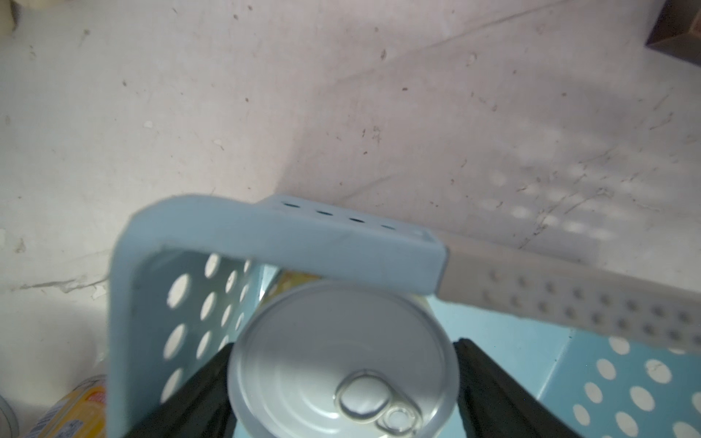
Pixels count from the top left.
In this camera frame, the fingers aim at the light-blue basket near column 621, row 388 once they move down.
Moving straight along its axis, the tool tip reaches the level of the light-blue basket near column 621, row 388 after 1.2 cm.
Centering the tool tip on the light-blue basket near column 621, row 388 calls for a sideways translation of 13.8 cm to the right.
